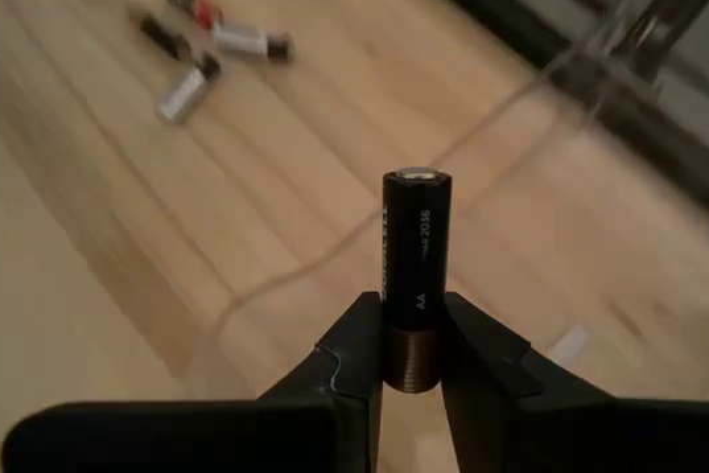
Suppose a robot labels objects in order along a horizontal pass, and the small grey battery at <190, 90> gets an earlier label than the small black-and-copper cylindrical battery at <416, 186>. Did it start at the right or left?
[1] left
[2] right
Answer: [1]
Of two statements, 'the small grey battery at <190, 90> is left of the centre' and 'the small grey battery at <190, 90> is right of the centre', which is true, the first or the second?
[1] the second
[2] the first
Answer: [2]
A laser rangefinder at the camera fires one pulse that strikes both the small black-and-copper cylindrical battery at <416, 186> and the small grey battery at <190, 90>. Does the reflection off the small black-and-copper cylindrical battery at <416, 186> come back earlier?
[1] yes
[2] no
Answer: [1]
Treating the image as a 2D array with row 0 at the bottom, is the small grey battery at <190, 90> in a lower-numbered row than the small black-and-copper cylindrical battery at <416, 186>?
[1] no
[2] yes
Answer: [1]
